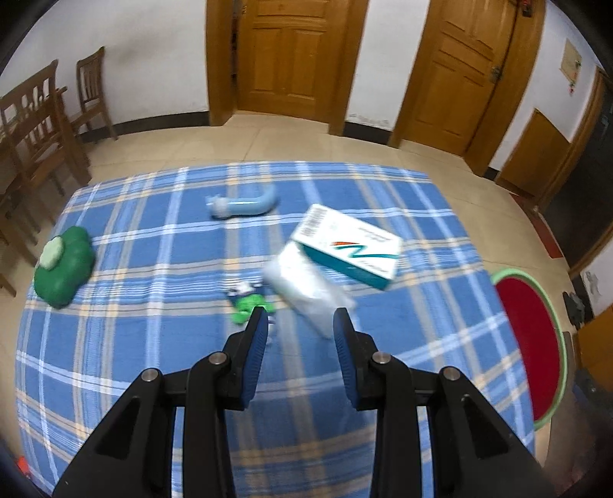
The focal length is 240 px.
**how far between the pale blue tube at pixel (224, 208) and the box at pixel (337, 241)
[a] 207mm
[b] 55mm
[c] 107mm**
c

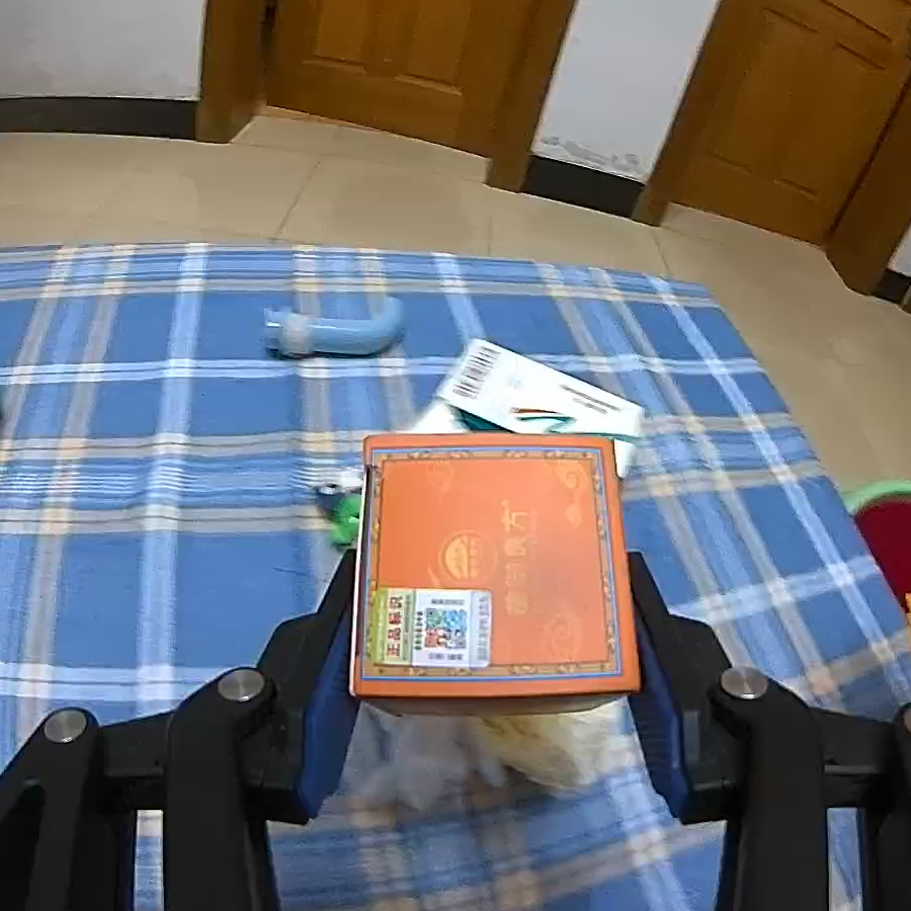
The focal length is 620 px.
**how far between the orange box at pixel (495, 597) and the pale blue tube at pixel (286, 333)
[a] 332mm
[b] 216mm**
b

